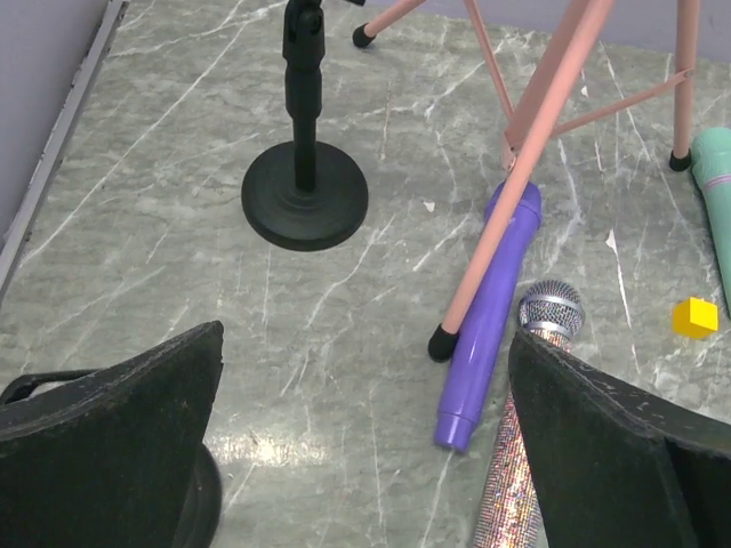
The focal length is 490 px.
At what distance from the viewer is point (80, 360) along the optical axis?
0.36m

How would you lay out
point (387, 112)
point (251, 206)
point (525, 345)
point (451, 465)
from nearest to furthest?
point (525, 345) → point (451, 465) → point (251, 206) → point (387, 112)

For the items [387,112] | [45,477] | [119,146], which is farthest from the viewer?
[387,112]

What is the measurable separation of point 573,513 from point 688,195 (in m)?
0.51

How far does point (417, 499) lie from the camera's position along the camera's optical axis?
13.59 inches

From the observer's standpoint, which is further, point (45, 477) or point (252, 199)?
point (252, 199)

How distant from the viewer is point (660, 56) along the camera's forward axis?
0.59 meters

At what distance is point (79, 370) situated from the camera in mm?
361

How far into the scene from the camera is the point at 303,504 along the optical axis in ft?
1.11

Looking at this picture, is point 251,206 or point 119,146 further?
point 119,146

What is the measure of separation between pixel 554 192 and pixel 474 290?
187 mm

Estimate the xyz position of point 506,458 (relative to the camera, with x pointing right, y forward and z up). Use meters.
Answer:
(0.098, 0.337, -0.128)

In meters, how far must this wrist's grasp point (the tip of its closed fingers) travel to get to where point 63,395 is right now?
0.08

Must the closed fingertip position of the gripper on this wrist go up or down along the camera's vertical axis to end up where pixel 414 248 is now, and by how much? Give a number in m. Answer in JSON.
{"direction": "up", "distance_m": 0.041}

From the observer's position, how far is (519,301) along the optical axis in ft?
1.38

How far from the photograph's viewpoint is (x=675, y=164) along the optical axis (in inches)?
19.64

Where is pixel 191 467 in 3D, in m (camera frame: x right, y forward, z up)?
(-0.045, 0.128, -0.050)

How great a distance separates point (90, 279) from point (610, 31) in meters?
0.62

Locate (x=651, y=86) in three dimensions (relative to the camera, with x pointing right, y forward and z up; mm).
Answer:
(336, 563, 221)

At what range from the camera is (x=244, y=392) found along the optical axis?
1.202 ft

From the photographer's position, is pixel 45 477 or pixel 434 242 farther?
pixel 434 242

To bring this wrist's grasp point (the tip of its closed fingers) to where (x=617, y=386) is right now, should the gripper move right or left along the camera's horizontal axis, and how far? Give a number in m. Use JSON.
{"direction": "right", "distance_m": 0.050}

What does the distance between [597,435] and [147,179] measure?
434mm

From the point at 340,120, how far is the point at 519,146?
17.4cm

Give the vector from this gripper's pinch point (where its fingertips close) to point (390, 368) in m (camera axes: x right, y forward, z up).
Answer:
(0.020, 0.236, -0.055)

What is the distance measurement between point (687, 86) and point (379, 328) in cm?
32.4

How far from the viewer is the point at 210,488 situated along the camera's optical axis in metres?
0.33
